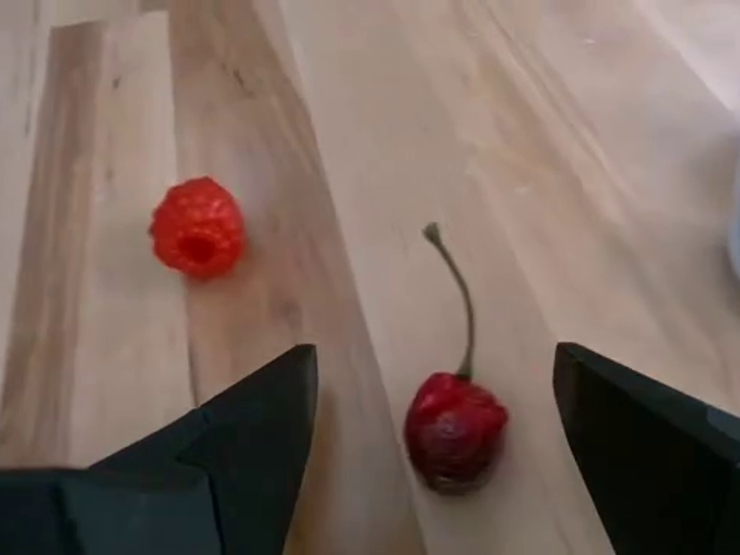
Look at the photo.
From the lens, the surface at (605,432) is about 8.2 cm away.
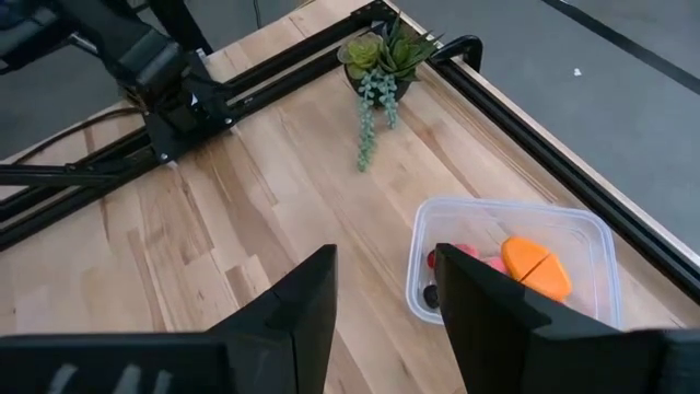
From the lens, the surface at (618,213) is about 39.3 cm away.
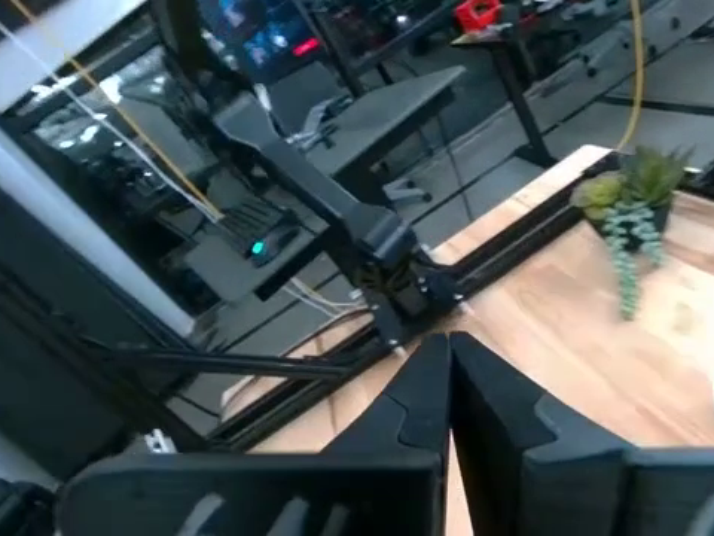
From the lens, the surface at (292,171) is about 62.0 cm away.
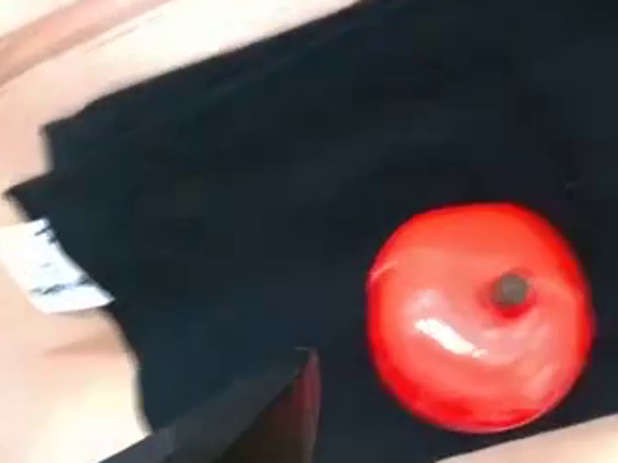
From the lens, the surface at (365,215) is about 17.5 cm away.
